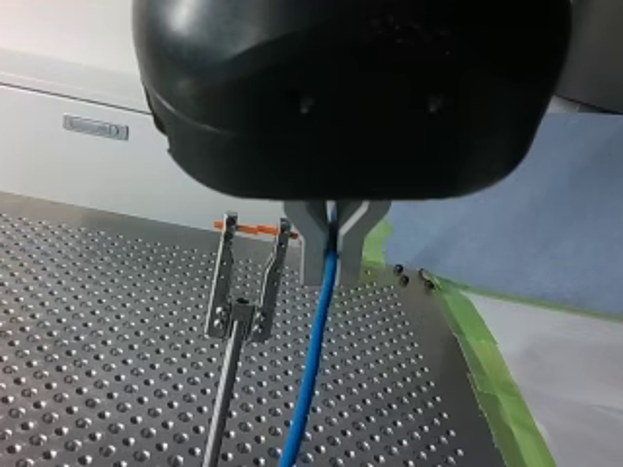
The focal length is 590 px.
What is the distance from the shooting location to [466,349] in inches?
22.08

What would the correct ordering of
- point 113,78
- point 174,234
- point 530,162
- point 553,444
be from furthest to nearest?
1. point 113,78
2. point 530,162
3. point 174,234
4. point 553,444

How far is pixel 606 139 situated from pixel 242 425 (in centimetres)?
94.0

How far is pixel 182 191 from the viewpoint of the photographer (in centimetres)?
113.1

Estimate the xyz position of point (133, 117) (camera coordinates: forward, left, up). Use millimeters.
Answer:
(1079, 326, 212)

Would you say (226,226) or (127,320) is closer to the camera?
(226,226)

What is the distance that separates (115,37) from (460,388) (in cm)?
107.9

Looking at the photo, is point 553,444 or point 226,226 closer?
point 226,226

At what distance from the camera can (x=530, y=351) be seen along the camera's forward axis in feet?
1.945

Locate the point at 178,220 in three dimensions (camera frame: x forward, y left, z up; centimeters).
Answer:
(115.1, 26.2, 2.5)

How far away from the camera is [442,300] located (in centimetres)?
65.7

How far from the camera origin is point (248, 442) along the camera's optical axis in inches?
14.69

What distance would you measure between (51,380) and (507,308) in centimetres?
49.7

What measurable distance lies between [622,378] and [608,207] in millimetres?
448

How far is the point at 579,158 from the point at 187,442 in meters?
0.906

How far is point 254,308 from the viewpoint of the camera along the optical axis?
286mm

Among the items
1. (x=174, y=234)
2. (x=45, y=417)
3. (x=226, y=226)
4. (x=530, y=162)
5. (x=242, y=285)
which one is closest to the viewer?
(x=226, y=226)

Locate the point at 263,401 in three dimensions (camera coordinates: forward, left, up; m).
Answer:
(0.418, 0.034, -0.120)

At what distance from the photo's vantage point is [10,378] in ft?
1.236

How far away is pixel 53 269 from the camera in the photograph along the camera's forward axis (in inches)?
20.61

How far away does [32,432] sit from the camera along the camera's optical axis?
338 millimetres

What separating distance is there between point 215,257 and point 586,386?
15.06 inches

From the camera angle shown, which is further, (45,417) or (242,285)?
(242,285)
